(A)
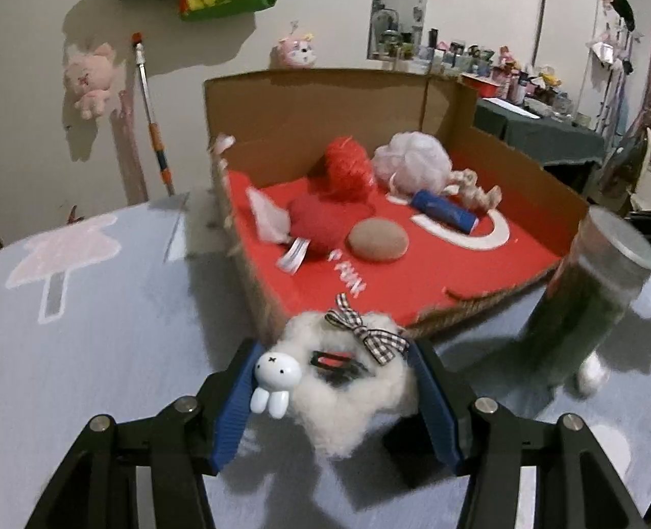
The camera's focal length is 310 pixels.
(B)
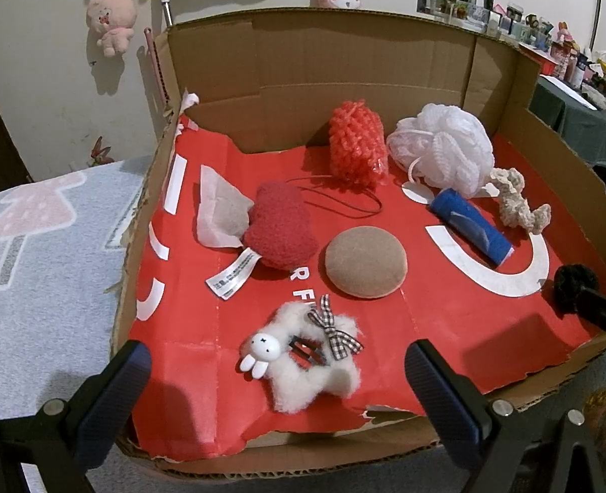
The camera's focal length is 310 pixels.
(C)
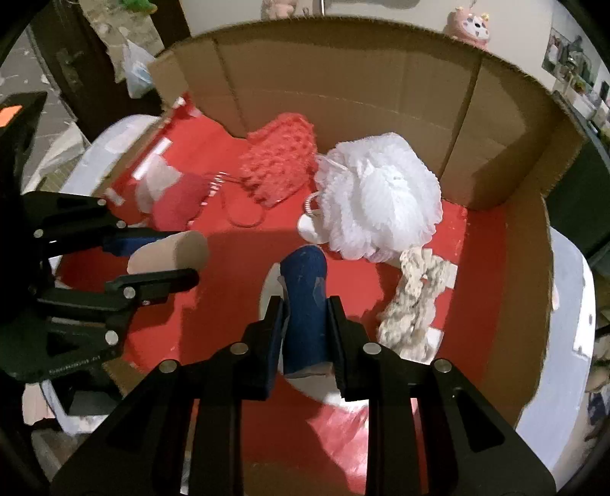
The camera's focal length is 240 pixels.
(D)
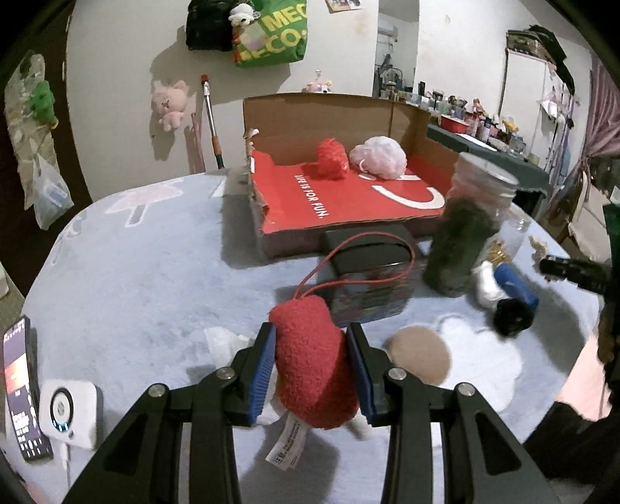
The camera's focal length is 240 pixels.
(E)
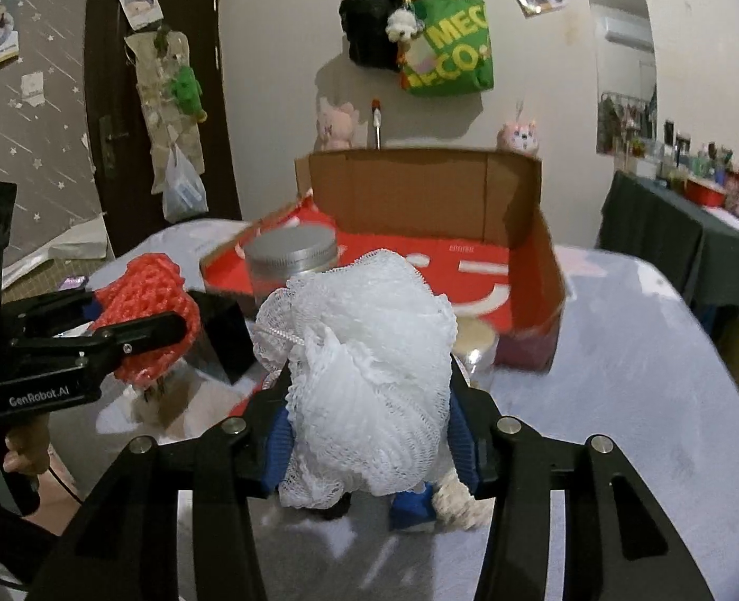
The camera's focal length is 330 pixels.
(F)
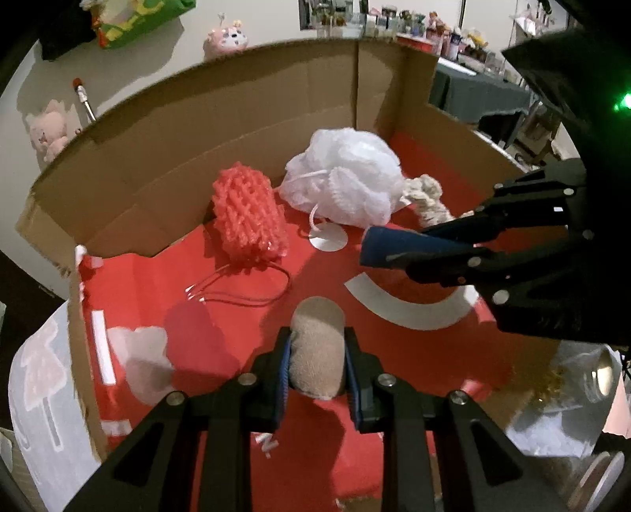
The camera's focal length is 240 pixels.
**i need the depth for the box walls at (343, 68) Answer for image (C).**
0.135 metres

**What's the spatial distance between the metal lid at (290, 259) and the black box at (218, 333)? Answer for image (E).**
0.115 metres

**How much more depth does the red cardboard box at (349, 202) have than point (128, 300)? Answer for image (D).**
0.129 metres

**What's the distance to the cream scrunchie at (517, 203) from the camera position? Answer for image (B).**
0.221 metres

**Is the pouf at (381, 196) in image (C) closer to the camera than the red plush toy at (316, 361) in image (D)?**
No

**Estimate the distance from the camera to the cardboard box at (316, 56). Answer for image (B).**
0.226 metres

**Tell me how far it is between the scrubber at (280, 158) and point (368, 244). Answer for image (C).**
0.093 metres

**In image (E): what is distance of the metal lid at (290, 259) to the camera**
0.166 metres

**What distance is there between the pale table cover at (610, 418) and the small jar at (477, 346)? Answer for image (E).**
0.141 metres

